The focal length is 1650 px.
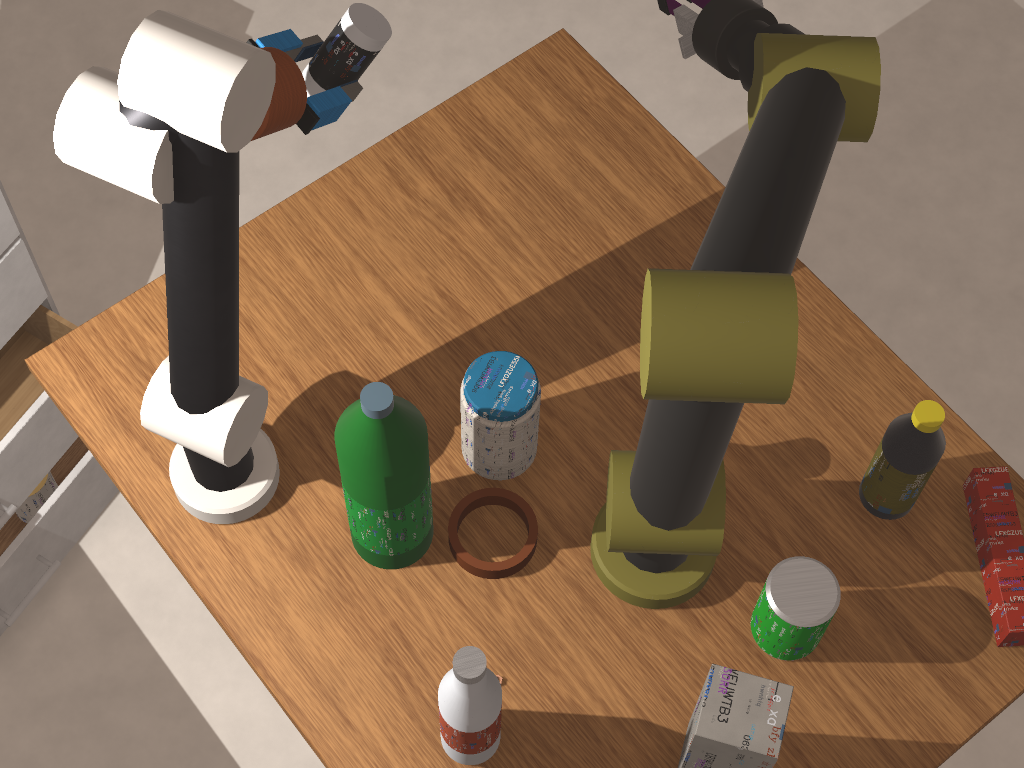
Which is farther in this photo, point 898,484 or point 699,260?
point 898,484

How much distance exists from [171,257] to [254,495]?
37.0cm

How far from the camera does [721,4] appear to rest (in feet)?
5.472

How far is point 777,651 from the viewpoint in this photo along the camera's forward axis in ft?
5.534

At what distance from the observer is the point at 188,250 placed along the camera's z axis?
1438 millimetres

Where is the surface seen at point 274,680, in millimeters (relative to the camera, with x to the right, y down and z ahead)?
(-242, 302, 1687)

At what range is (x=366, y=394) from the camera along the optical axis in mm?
1493

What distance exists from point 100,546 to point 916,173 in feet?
4.977

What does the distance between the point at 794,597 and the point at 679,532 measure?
0.436ft

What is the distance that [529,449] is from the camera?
5.764ft

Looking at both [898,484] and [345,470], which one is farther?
[898,484]

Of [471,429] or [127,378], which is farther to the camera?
[127,378]

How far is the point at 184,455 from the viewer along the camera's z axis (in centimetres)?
176.6

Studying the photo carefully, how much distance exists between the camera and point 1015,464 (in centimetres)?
263.3

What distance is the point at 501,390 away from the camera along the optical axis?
167.6 centimetres

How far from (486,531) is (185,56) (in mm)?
668

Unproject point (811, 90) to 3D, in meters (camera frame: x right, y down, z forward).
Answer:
(0.273, -0.268, 1.510)
